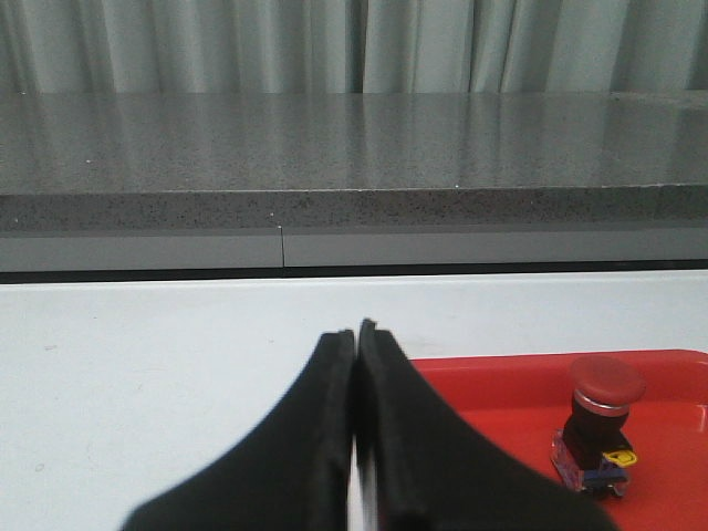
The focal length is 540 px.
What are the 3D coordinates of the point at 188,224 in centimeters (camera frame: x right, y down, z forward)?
(-16.6, -1.7, 54.4)

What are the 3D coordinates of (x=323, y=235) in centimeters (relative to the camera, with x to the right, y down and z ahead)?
(-3.3, -0.6, 56.3)

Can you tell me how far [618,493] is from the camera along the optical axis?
31.0 cm

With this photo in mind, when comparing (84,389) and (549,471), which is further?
(84,389)

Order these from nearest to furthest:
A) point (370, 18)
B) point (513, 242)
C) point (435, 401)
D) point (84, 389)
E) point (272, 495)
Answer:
1. point (272, 495)
2. point (435, 401)
3. point (84, 389)
4. point (513, 242)
5. point (370, 18)

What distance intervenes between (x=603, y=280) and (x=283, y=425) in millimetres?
550

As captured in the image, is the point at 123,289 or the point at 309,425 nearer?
the point at 309,425

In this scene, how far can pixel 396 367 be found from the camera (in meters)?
0.099

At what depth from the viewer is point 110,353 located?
451mm

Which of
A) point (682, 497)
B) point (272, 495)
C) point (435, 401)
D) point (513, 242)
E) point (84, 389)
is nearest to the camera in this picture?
point (272, 495)

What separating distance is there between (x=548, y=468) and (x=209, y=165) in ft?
1.500

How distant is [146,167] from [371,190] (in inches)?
10.23

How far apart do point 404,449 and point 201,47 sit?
1062 millimetres

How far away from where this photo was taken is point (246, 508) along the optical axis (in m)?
0.059

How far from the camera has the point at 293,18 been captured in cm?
102.0

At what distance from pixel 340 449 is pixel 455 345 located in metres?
0.394

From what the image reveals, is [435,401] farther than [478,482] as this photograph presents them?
Yes

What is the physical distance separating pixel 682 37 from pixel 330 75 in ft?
2.403

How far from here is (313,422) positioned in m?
0.080

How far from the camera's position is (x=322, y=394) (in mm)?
89

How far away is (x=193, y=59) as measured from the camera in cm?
102.0

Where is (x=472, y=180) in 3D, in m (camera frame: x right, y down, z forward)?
(0.121, -0.062, 0.558)

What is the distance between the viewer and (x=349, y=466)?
0.287 ft
